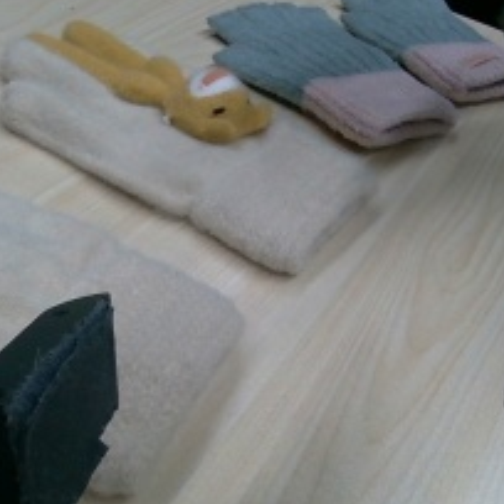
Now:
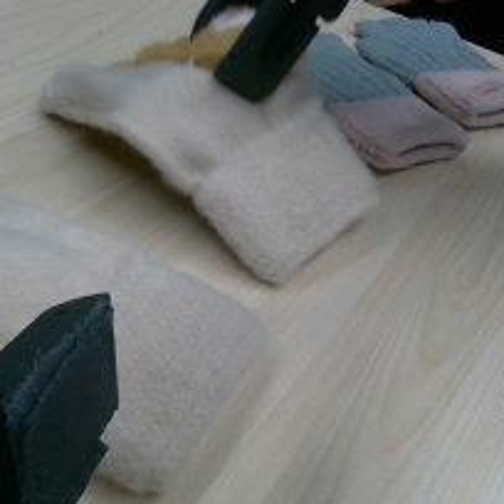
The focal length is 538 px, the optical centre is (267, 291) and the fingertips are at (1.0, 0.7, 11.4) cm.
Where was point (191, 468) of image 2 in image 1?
[163, 467]
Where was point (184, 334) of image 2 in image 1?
[154, 325]
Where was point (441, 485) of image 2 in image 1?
[428, 478]
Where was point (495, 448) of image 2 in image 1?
[485, 437]
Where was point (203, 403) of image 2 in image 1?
[174, 399]
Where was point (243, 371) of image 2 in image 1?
[218, 363]
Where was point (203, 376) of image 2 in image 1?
[174, 370]
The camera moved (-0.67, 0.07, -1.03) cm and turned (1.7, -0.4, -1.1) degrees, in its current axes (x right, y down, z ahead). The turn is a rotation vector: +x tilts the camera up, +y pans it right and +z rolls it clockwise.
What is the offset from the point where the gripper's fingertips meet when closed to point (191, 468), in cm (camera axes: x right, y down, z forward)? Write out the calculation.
Match in image 1: (163, 467)
Lens distortion: small
Corrected for the turn = (163, 467) rotated by (-1.7, 0.4, 1.1) degrees = (162, 483)
Disparity in x = 162 - 191 = -29 px
Pixels from centre = 162 - 267 = -105 px
Depth = (focal length * move right - pixels from centre * move ahead) / disparity = (538 * (-0.67) - (-105) * (-1.03)) / (-29) = (-360.46 - 108.15) / (-29) = -468.61 / (-29) = 16.2 cm
Right of the camera = (x - centre x) * depth / focal length = (191 - 267) * 16.2 / 538 = -2.3 cm
Down from the camera = (y - centre y) * depth / focal length = (468 - 291) * 16.2 / 538 = 5.3 cm
From the fingertips = (right, down, depth) - fingertips = (-2.3, 5.3, 16.2) - (1.0, 0.7, 11.4) = (-3.3, 4.6, 4.8) cm
If I closed now, would that point be between the fingertips? no
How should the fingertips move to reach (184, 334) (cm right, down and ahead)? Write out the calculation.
Match in image 1: (154, 325)
Lens distortion: small
Corrected for the turn = (154, 325) rotated by (-1.7, 0.4, 1.1) degrees = (157, 339)
Disparity in x = 157 - 184 = -27 px
Pixels from centre = 157 - 267 = -110 px
Depth = (focal length * move right - pixels from centre * move ahead) / disparity = (538 * (-0.67) - (-110) * (-1.03)) / (-27) = (-360.46 - 113.3) / (-27) = -473.76 / (-27) = 17.5 cm
Right of the camera = (x - centre x) * depth / focal length = (184 - 267) * 17.5 / 538 = -2.7 cm
Down from the camera = (y - centre y) * depth / focal length = (334 - 291) * 17.5 / 538 = 1.4 cm
From the fingertips = (right, down, depth) - fingertips = (-2.7, 1.4, 17.5) - (1.0, 0.7, 11.4) = (-3.7, 0.7, 6.1) cm
If I closed now, would that point be between the fingertips? no
